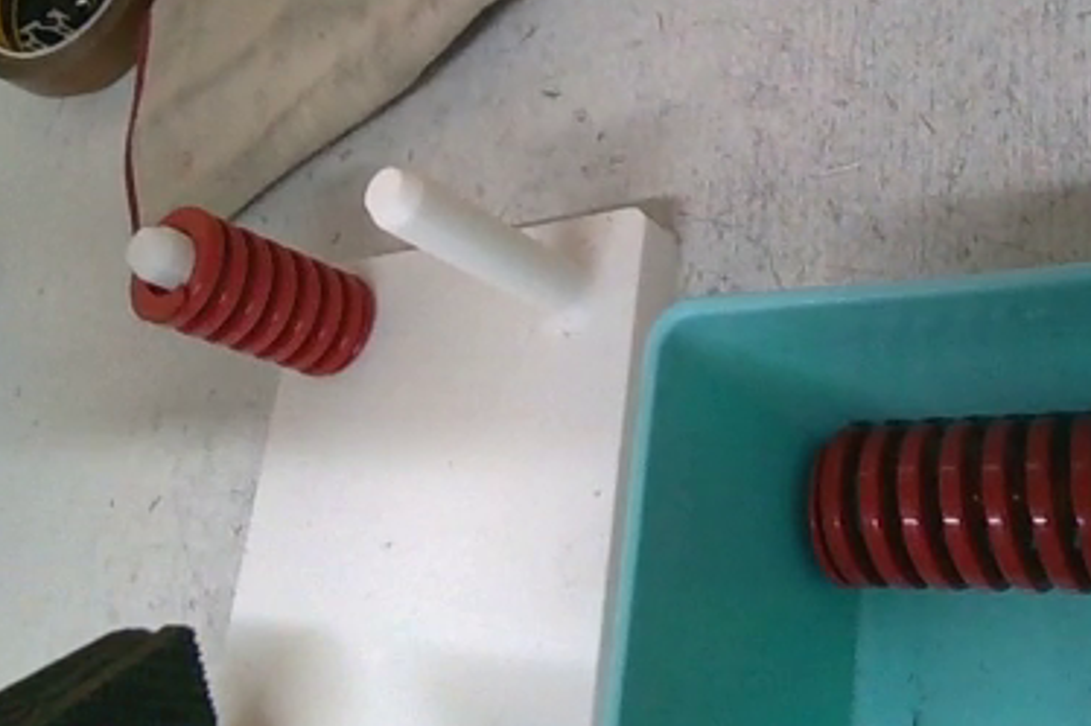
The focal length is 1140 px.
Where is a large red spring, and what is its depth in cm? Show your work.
Location: (1016, 502)
Edges: (977, 421), (977, 587)
Size in pixels = 587 - 421 = 166 px
True size ≈ 2.8 cm
Distance = focal length × true size / size in pixels = 1140 × 2.8 / 166 = 19.2 cm
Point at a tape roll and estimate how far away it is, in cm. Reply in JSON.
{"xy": [24, 39], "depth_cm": 46.6}
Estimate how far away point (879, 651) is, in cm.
21.3
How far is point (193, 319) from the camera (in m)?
0.266
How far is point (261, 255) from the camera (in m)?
0.276
